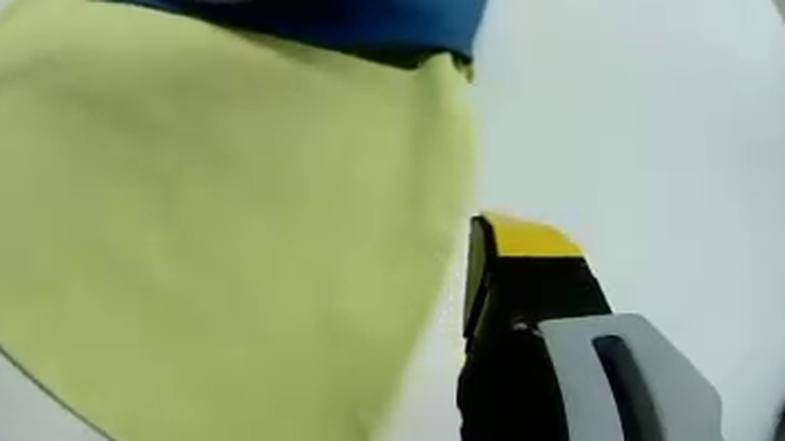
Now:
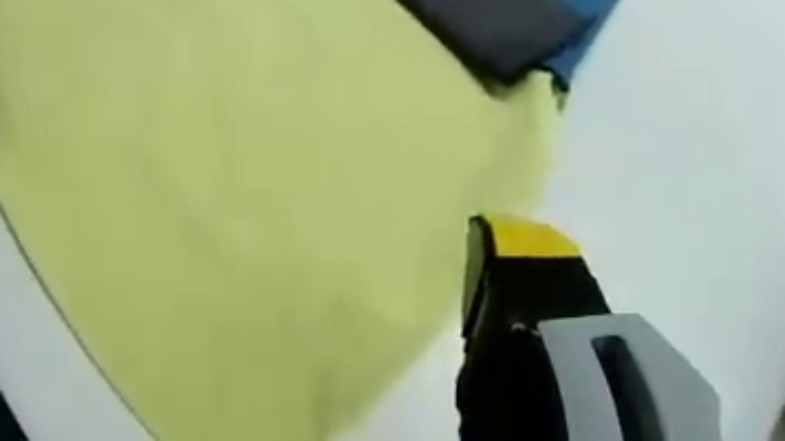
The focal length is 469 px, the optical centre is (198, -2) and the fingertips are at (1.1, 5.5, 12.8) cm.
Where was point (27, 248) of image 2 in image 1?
[17, 358]
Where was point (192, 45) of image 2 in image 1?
[115, 143]
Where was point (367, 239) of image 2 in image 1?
[321, 256]
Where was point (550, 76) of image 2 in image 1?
[449, 55]
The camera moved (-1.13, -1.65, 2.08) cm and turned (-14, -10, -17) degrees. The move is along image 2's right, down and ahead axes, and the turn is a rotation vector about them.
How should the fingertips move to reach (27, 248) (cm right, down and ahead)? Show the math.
In image 1: (17, 358)
Lens distortion: too large to triangulate
Depth ≈ 16.0 cm
Right of the camera ≈ -6.9 cm
Down from the camera ≈ 10.0 cm
From the fingertips = (right, down, depth) - fingertips = (-6.9, 10.0, 16.0) - (1.1, 5.5, 12.8) = (-8.0, 4.5, 3.2) cm
If I closed now, would that point be between the fingertips? no
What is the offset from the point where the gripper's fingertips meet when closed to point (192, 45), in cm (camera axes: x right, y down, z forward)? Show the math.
In image 1: (115, 143)
Lens distortion: too large to triangulate
Depth ≈ 23.3 cm
Right of the camera = (x - centre x) × depth / focal length = (192 - 198) × 23.3 / 469 = -0.3 cm
Down from the camera = (y - centre y) × depth / focal length = (45 - (-2)) × 23.3 / 469 = 2.3 cm
From the fingertips = (right, down, depth) - fingertips = (-0.3, 2.3, 23.3) - (1.1, 5.5, 12.8) = (-1.4, -3.2, 10.5) cm
If I closed now, would that point be between the fingertips? no
